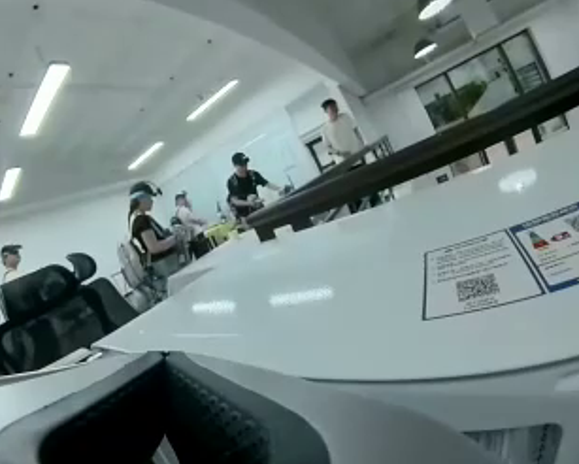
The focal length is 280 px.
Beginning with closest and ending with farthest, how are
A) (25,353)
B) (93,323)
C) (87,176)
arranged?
1. (25,353)
2. (93,323)
3. (87,176)

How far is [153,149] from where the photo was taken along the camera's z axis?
15.611ft

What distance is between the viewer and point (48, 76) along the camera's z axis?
170.2cm

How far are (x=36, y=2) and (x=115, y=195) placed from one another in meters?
3.591

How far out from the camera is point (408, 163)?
773 millimetres

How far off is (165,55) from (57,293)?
3660 mm

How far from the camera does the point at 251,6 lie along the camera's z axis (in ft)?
5.264

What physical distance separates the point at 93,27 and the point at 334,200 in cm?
325.8

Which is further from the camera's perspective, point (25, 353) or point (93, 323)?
point (93, 323)

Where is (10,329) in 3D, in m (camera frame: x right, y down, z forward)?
(-0.950, 0.391, 0.665)

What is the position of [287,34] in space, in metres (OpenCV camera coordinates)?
(0.096, -1.661, 2.206)

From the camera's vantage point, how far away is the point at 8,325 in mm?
661

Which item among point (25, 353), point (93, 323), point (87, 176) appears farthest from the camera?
point (87, 176)

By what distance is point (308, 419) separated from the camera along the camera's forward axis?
7.5cm

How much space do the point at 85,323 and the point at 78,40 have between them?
124.42 inches

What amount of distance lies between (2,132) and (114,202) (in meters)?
2.340

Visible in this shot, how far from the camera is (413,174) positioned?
0.781 metres

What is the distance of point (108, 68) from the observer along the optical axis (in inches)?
110.26

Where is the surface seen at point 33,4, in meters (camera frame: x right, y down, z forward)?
(-2.126, -2.166, 1.403)

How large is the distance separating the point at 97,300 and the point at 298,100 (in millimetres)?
4697

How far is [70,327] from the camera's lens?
2.799 ft
